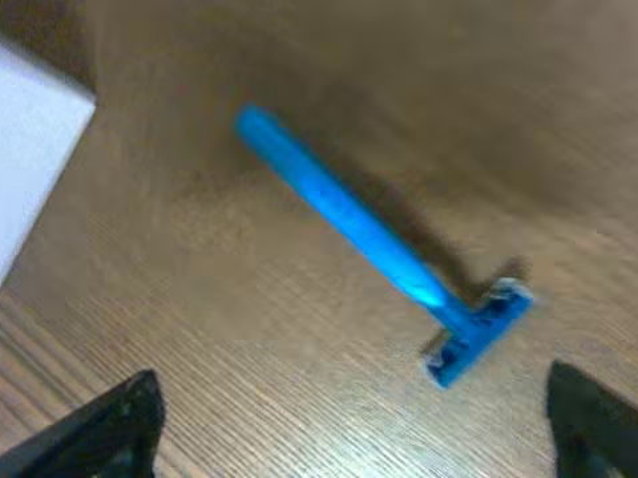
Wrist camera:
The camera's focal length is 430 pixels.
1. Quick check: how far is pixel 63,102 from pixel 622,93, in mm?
They're about 189 millimetres apart.
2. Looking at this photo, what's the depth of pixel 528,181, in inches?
It's roughly 5.6 inches from the lens.
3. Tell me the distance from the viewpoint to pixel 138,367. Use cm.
Estimated at 16.5 centimetres.
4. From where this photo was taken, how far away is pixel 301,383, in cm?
15.6 centimetres, roughly.
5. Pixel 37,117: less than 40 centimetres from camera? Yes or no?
Yes
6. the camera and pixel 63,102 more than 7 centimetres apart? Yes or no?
Yes
